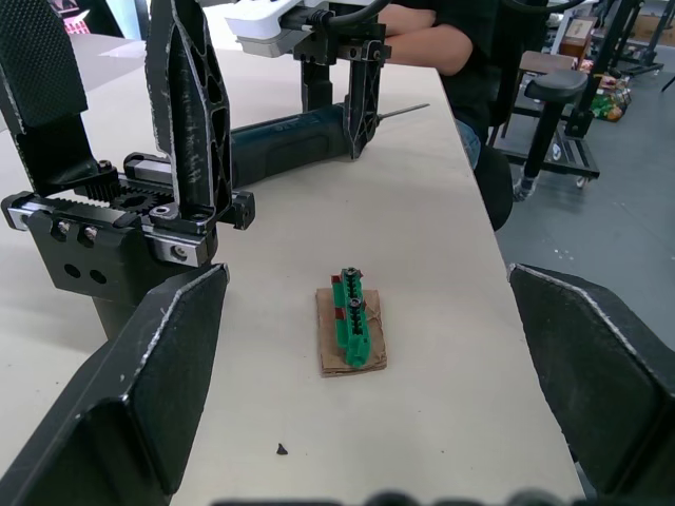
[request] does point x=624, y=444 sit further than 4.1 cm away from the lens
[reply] yes
